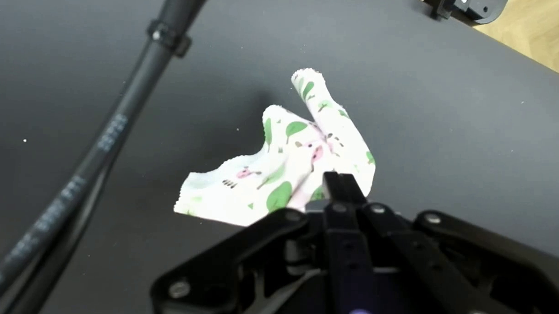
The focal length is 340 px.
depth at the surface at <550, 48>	134 centimetres
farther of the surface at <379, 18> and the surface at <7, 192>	the surface at <379, 18>
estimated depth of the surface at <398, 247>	10 centimetres
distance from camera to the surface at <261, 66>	36 centimetres
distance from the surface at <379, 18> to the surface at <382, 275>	36 centimetres
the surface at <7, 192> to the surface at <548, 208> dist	70 centimetres
